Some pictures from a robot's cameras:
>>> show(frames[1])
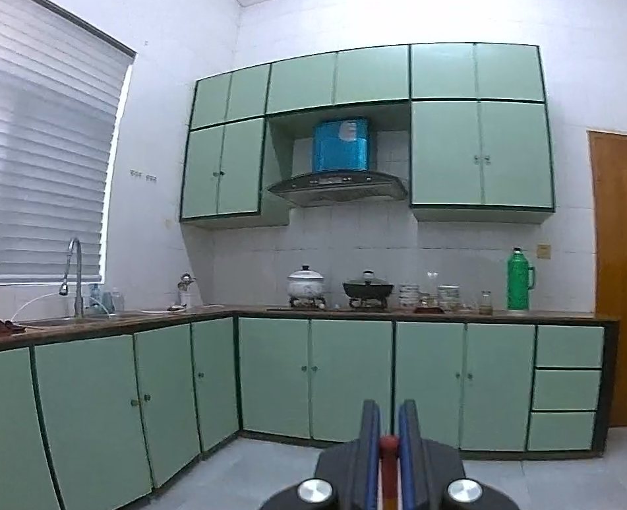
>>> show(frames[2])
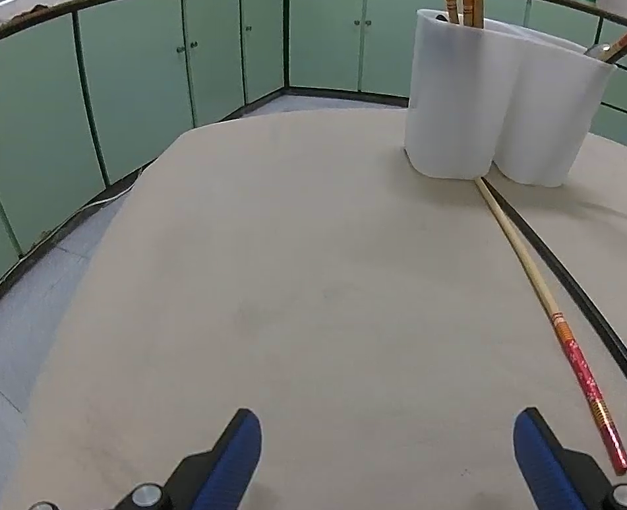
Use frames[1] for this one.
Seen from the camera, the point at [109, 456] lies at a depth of 4.2 feet.
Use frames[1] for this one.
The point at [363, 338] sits 6.7 feet from the camera.
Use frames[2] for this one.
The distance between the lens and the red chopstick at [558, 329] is 0.5 feet.
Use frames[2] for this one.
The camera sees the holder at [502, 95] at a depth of 0.8 feet.
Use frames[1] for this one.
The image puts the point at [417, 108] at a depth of 7.0 feet.
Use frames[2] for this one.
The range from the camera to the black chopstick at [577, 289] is 0.6 feet.
